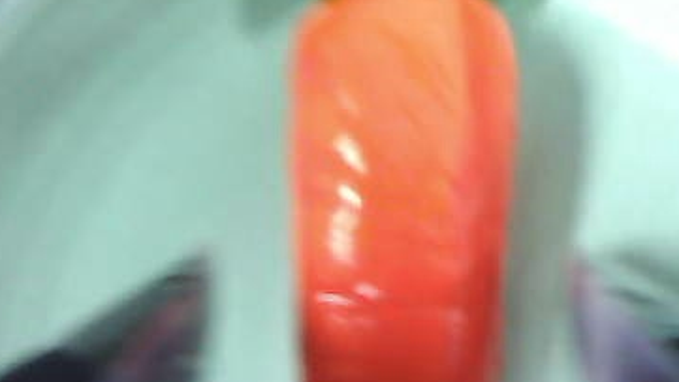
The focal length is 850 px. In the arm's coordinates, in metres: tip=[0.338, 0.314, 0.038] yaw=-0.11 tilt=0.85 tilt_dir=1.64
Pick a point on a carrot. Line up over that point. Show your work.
Carrot: at (405, 61)
Spot straight below the gripper: (392, 270)
Offset right in the image ≈ 0.005 m
Offset up in the image ≈ 0.026 m
Image right, in the arm's axes = (cos(yaw), sin(yaw)) = (cos(-0.11), sin(-0.11)) = (0.994, -0.110)
Image up, in the arm's axes = (-sin(yaw), cos(yaw)) = (0.110, 0.994)
Move = offset right × image right + offset up × image up = 0.005 × (0.994, -0.110) + 0.026 × (0.110, 0.994) = (0.008, 0.025) m
New position = tip + move = (0.338, 0.314) + (0.008, 0.025) = (0.346, 0.339) m
Length of the move = √(0.008² + 0.025²) = 0.026 m
Lined up to begin with (within 0.02 m)? 0.026 ≥ 0.02, so no
